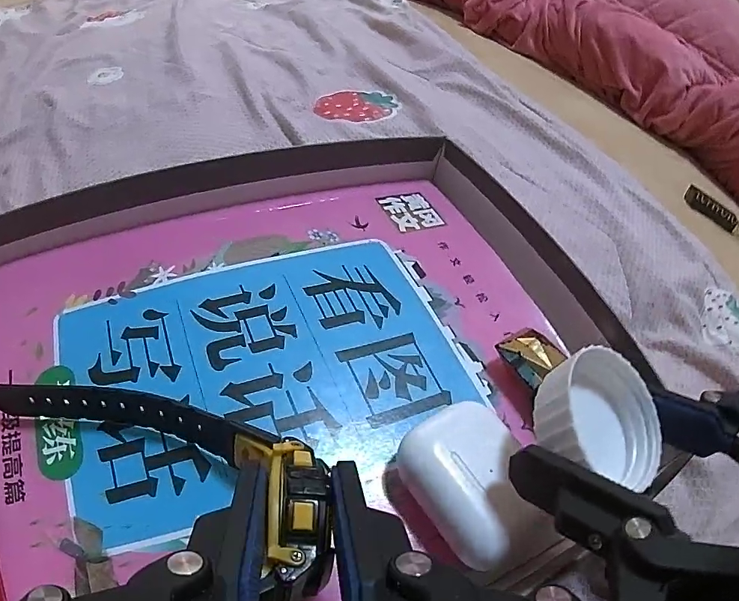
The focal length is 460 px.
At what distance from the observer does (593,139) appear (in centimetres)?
46.3

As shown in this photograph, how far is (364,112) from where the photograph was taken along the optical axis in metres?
0.356

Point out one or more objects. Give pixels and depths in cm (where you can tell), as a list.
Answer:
- shallow brown box (502, 192): 24.7 cm
- gold-wrapped black bar (528, 354): 18.3 cm
- white earbud case (457, 488): 13.7 cm
- pink quilt (644, 28)

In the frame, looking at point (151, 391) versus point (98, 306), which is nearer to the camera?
point (151, 391)

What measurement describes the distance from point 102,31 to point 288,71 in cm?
26.6

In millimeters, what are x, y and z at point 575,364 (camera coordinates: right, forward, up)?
(66, 134, -18)

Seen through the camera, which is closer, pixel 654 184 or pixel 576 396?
pixel 576 396

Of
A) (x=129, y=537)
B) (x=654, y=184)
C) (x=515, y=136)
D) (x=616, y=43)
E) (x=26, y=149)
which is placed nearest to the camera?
(x=129, y=537)

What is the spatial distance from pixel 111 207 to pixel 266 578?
0.193m

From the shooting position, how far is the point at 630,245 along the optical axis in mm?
299

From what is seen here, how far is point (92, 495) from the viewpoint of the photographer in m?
0.127

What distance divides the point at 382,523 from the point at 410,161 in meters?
0.230

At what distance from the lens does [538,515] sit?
0.439 feet

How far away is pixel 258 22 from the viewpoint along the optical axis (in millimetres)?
471

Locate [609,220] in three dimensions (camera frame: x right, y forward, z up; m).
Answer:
(0.185, 0.316, 0.065)

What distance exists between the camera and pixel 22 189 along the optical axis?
238mm

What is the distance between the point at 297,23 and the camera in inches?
18.89

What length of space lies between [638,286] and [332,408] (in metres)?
0.233
